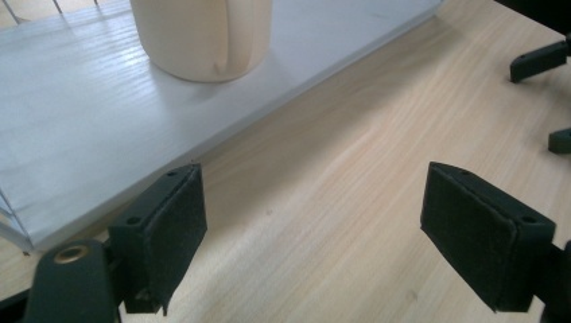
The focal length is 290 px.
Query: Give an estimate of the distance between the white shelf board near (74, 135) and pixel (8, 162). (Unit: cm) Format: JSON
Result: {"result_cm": 2.9}
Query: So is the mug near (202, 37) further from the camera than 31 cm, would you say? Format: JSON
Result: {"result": false}
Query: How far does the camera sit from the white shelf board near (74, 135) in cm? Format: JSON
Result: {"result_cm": 15.4}
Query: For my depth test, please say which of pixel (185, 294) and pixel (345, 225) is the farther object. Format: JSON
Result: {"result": "pixel (345, 225)"}
